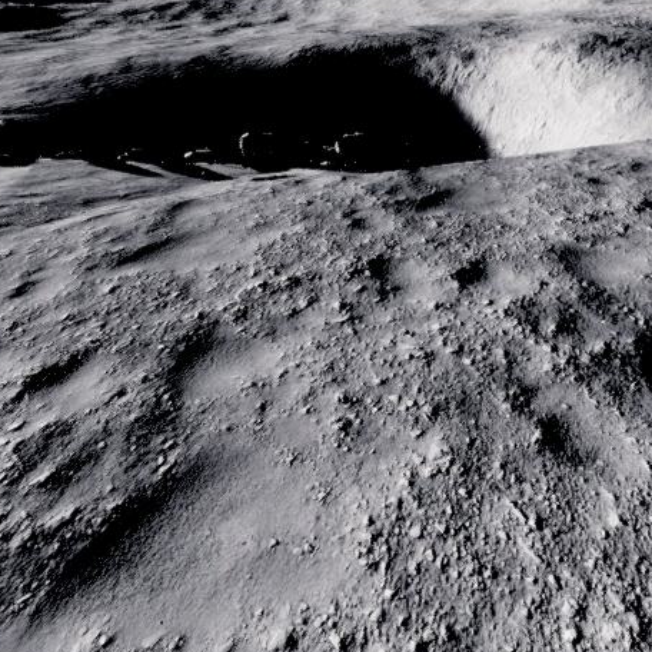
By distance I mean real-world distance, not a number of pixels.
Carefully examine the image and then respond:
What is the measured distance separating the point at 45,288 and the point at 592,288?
238 inches

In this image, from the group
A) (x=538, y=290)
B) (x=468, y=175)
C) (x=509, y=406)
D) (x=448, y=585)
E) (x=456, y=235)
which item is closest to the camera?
(x=448, y=585)

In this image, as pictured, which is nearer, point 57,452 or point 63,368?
point 57,452

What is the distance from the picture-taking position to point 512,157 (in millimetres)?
8608

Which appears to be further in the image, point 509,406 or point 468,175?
point 468,175

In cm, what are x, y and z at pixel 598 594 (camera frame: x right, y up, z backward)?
(138, -135, -225)

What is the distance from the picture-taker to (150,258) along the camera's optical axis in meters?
6.01

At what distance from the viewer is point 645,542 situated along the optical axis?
2.41 metres

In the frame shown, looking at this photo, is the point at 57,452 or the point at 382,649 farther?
the point at 57,452

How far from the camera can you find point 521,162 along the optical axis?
8.33 metres

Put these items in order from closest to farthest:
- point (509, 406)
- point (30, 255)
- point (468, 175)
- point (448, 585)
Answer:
point (448, 585) → point (509, 406) → point (30, 255) → point (468, 175)

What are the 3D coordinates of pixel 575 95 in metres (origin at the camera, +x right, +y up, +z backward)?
(36.97, 34.17, -62.99)

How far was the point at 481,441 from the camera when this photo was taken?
3.09 m

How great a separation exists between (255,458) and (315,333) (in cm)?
142

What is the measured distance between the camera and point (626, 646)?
81.2 inches

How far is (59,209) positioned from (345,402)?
770 centimetres

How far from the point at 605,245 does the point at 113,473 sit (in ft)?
17.9

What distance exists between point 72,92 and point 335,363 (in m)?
85.3

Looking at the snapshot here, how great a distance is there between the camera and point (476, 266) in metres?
5.01

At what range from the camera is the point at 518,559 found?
244 cm

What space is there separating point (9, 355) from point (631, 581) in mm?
5121

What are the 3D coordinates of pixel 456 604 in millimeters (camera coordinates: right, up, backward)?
(668, -1393, -2312)

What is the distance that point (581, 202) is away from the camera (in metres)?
6.30
